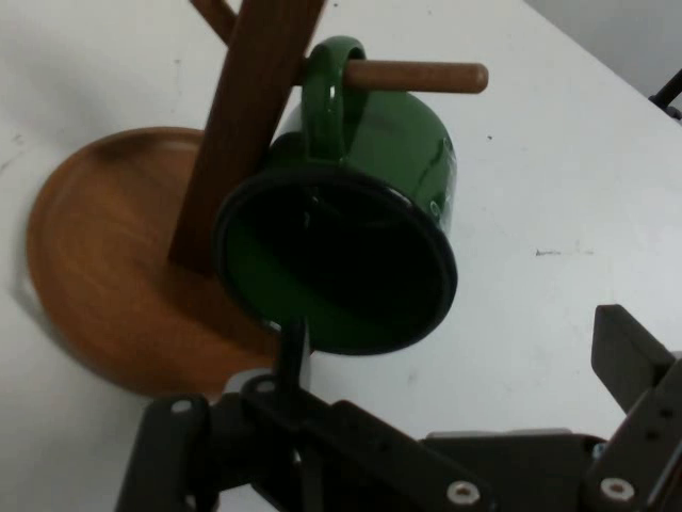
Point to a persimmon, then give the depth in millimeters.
no persimmon visible
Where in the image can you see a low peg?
(416,76)
